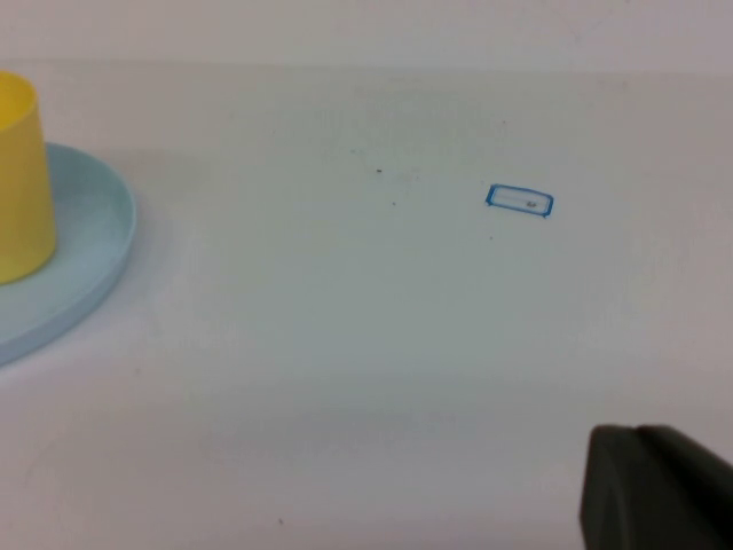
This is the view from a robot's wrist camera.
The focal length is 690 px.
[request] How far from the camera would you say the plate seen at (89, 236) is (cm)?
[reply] 35.0
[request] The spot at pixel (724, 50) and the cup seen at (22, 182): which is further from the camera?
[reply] spot at pixel (724, 50)
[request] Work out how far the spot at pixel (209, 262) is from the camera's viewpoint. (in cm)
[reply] 33.2
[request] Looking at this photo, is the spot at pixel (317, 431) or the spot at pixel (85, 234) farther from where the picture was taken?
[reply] spot at pixel (85, 234)
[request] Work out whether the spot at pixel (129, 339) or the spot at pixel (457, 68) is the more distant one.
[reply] spot at pixel (457, 68)
